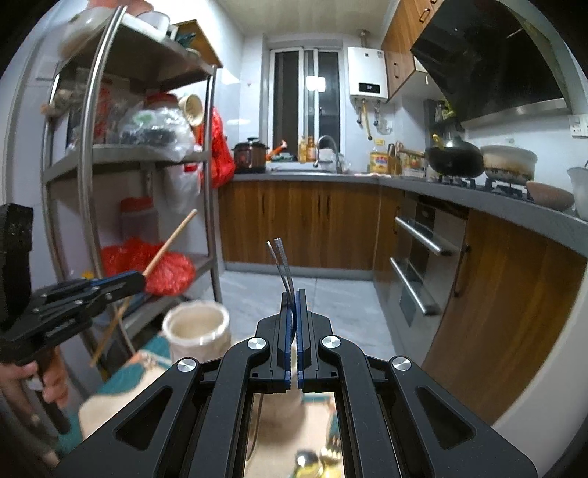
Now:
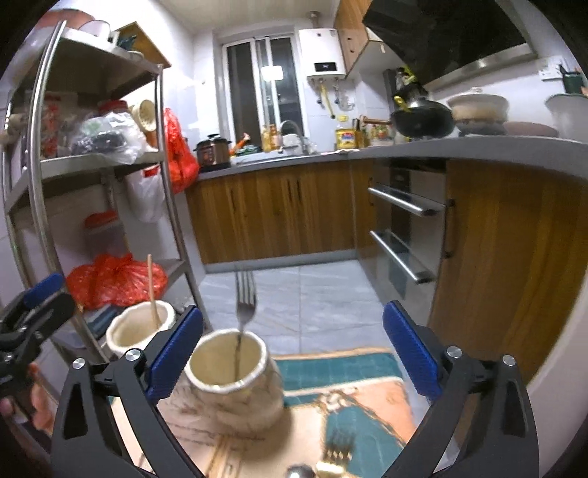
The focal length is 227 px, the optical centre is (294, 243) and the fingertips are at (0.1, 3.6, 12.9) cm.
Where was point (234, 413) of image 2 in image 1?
[267, 402]
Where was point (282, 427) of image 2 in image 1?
[297, 418]
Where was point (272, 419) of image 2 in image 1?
[293, 411]
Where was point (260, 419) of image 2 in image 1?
[285, 410]
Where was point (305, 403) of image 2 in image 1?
[318, 402]
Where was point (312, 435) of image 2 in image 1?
[320, 428]
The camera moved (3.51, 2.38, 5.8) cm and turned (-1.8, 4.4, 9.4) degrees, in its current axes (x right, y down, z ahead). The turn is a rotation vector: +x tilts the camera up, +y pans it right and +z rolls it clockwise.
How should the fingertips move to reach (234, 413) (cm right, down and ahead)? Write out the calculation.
In image 1: (267, 402)
Lens distortion: too large to triangulate
Estimated depth: about 14.9 cm
Right of the camera: about -5.1 cm
Down from the camera: about 14.6 cm
Offset = (right, down, depth) - fingertips = (-5.1, 14.6, 14.9) - (0.1, 3.6, 12.9) = (-5.2, 11.0, 2.0) cm
Between the fingers? no
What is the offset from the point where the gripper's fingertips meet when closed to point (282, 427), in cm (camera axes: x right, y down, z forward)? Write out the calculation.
In image 1: (297, 418)
Lens distortion: too large to triangulate
Estimated depth: about 18.5 cm
Right of the camera: about -1.2 cm
Down from the camera: about 19.9 cm
Offset = (right, down, depth) - fingertips = (-1.2, 19.9, 18.5) - (0.1, 3.6, 12.9) = (-1.3, 16.3, 5.6) cm
Between the fingers? no
